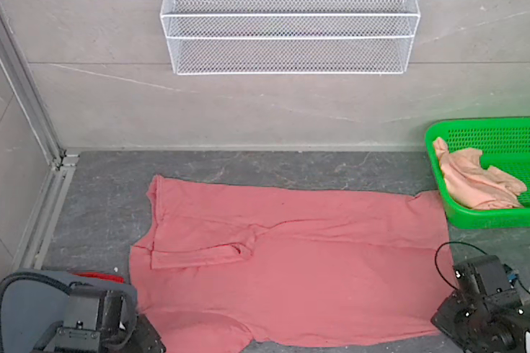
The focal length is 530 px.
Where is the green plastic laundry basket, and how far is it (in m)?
(489, 173), 1.133 m
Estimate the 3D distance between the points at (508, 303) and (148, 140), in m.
0.875
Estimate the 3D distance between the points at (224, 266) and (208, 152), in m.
0.317
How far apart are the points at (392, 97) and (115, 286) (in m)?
0.768
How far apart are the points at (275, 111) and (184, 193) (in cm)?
27.3
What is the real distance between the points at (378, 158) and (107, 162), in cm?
62.6
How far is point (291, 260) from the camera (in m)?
1.038
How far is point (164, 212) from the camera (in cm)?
110.2
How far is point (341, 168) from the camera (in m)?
1.200
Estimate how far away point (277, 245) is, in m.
1.066
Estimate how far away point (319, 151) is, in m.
1.230
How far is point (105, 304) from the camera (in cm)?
60.8
